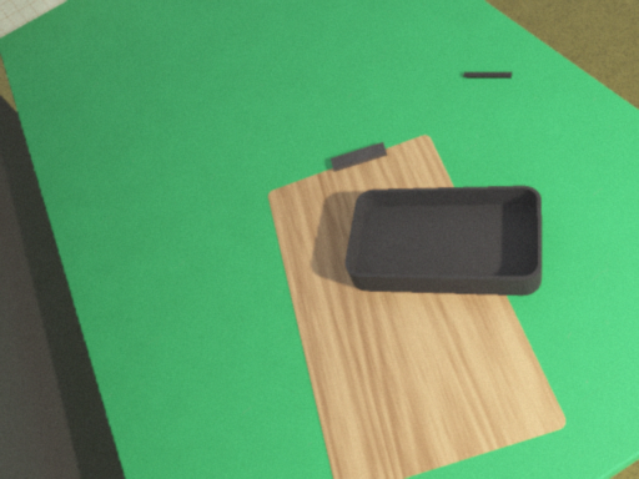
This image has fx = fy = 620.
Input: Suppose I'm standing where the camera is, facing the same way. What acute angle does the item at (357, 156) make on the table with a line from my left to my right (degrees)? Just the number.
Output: 9
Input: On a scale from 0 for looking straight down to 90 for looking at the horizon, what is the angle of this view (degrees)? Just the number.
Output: 37
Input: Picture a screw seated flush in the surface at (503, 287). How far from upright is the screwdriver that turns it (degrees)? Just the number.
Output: 90
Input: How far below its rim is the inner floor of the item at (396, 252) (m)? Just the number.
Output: 0.03
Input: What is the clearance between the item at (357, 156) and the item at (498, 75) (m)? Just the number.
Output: 0.15
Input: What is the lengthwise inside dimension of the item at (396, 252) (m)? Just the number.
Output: 0.20
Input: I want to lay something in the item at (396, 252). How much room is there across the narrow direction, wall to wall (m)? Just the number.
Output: 0.11
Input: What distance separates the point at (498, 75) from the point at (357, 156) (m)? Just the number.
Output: 0.22
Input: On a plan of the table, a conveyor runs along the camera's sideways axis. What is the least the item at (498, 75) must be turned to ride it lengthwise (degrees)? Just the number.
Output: 18
